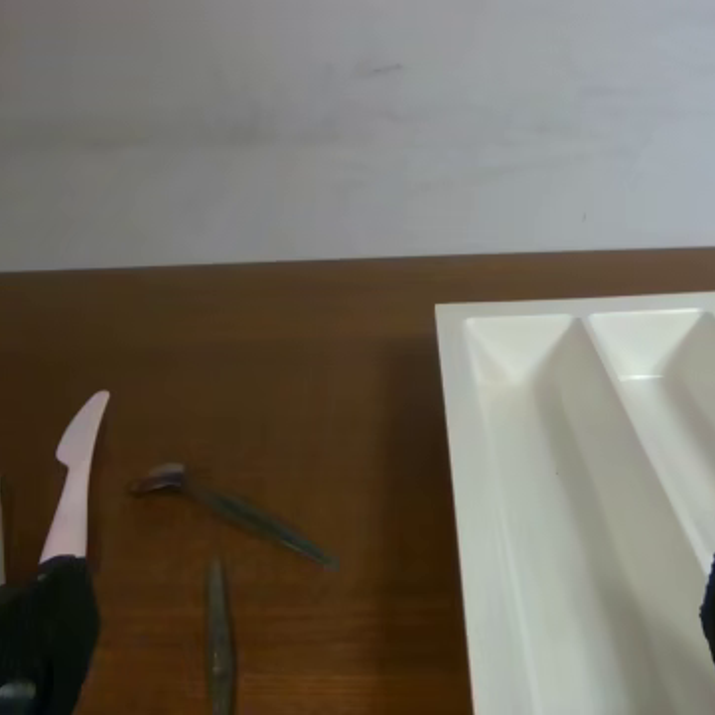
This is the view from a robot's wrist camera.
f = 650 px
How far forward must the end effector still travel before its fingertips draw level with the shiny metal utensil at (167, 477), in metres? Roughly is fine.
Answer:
I'd say 0.22 metres.
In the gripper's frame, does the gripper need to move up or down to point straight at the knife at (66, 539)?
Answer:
For pointing at the knife at (66, 539), the required vertical shift in the gripper's own frame is down.
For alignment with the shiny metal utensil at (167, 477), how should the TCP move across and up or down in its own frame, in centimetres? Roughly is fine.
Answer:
The gripper should go 13 centimetres to the left and 15 centimetres down.
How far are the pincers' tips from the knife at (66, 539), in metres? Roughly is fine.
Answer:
0.29 metres.
